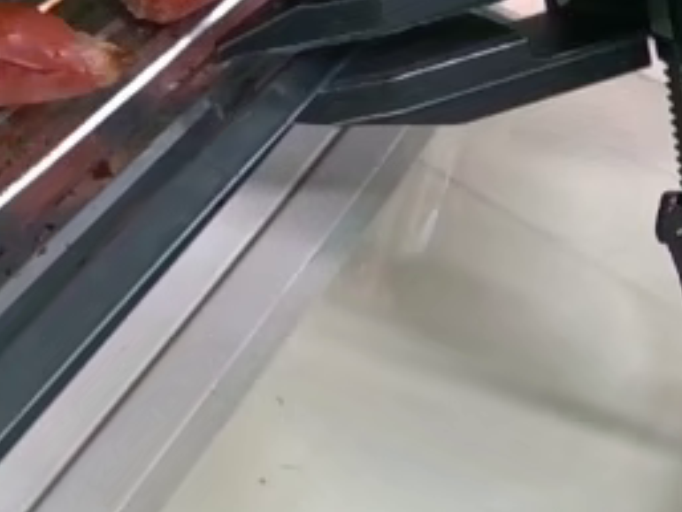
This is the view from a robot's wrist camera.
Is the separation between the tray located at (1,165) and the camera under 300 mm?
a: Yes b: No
a

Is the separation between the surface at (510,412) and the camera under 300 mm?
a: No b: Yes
b

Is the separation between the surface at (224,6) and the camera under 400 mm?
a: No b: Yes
b

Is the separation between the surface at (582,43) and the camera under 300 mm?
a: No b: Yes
b

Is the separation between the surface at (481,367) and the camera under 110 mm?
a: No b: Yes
a

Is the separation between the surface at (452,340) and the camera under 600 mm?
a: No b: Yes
b

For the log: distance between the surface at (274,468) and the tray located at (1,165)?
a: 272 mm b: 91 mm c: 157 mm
b

